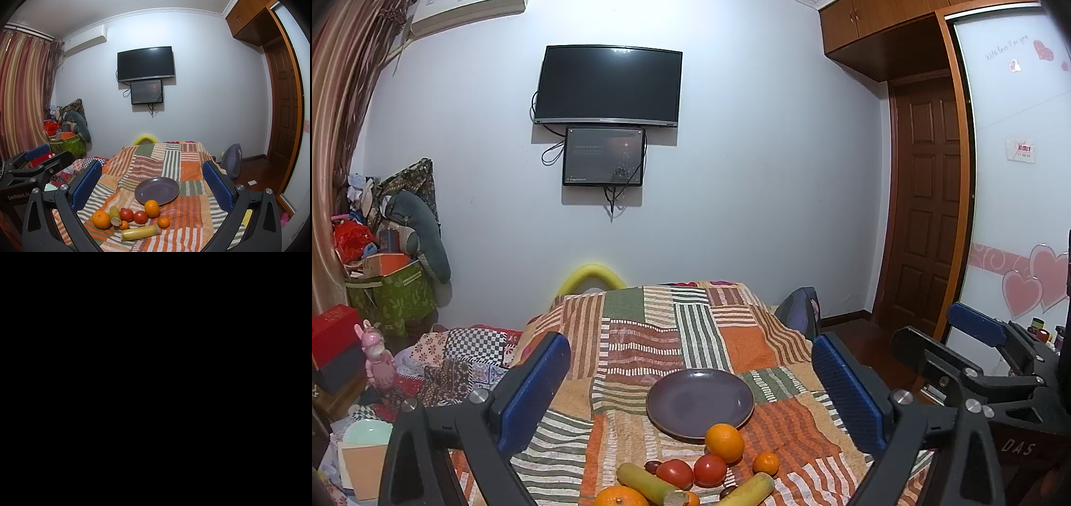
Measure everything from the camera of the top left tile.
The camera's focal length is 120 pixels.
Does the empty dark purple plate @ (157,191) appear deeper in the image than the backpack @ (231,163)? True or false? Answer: false
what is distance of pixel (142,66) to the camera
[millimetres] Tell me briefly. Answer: The camera sees pixel (142,66) at a depth of 1337 mm.
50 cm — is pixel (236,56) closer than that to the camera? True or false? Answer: false
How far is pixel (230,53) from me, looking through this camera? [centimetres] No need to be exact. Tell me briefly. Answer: In this image, the depth of pixel (230,53) is roughly 120 cm.
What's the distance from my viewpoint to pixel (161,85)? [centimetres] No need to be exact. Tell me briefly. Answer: The depth of pixel (161,85) is 135 cm.
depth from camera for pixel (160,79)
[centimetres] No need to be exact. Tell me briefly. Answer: Pixel (160,79) has a depth from the camera of 135 cm.
